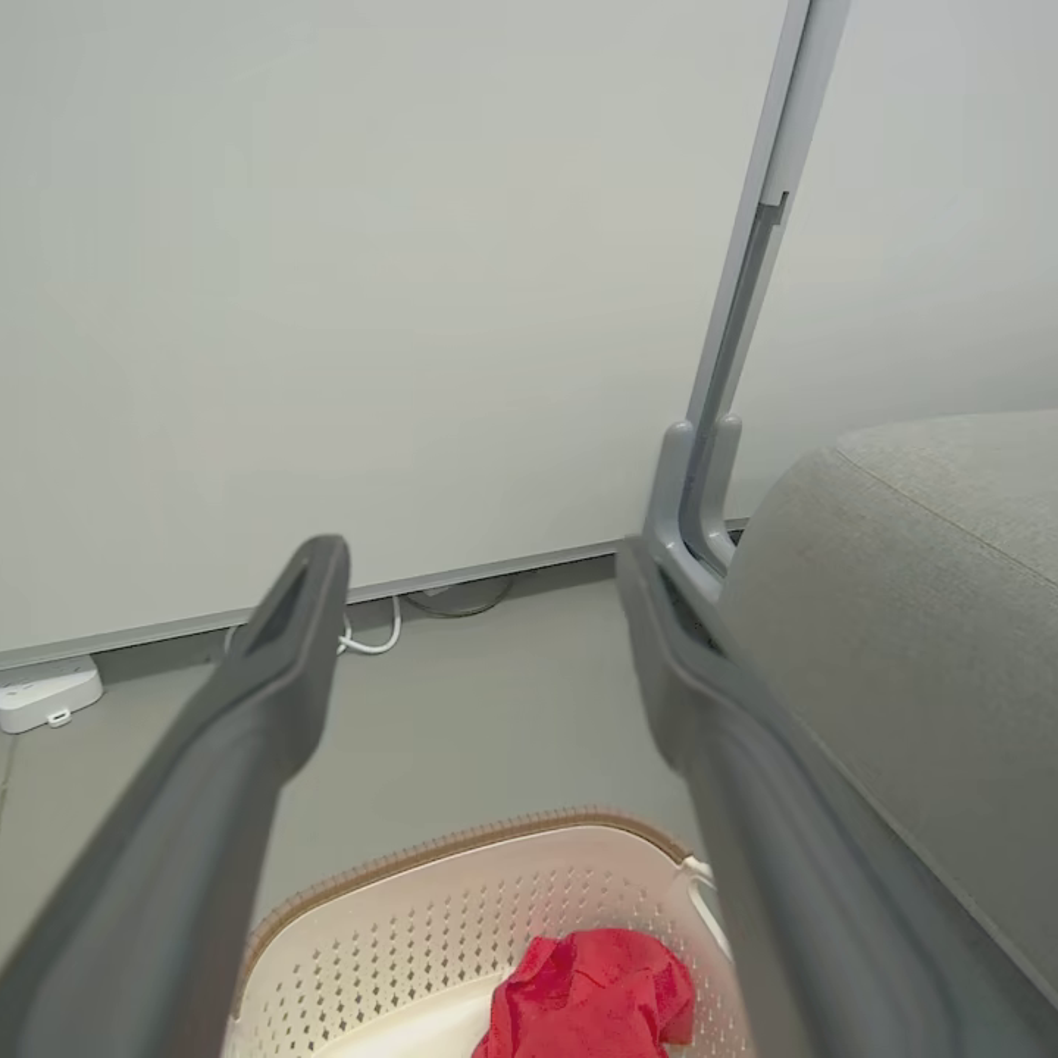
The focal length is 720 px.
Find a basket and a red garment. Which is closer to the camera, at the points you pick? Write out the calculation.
Basket: at (385, 949), depth: about 45.7 cm
Red garment: at (595, 1001), depth: about 40.8 cm
Comparison: 40.8 < 45.7
Closer: red garment
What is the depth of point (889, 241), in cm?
84.6
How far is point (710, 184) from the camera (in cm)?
70.9
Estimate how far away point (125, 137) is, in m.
0.492
